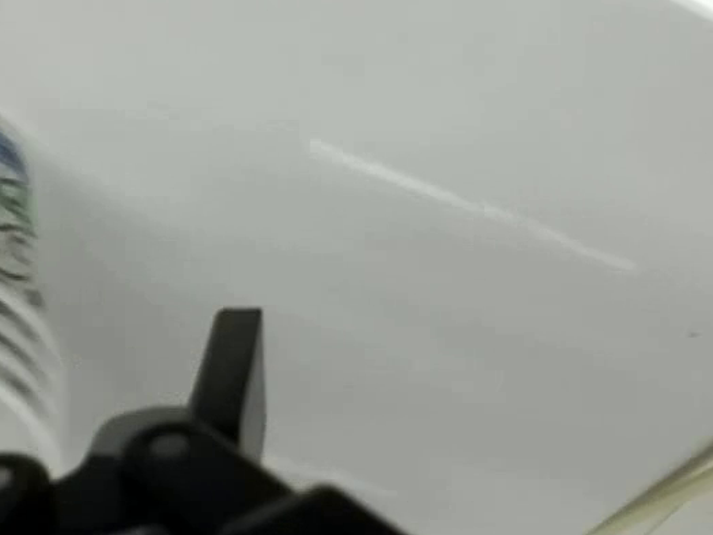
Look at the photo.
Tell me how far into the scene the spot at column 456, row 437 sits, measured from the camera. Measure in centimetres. 46.6
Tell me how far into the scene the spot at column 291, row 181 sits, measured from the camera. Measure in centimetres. 36.8
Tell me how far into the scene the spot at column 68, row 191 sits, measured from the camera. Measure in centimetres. 35.9
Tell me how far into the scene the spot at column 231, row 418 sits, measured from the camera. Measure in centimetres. 12.6
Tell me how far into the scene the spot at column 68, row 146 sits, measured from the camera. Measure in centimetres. 34.8
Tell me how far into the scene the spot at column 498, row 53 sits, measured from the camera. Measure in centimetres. 34.4
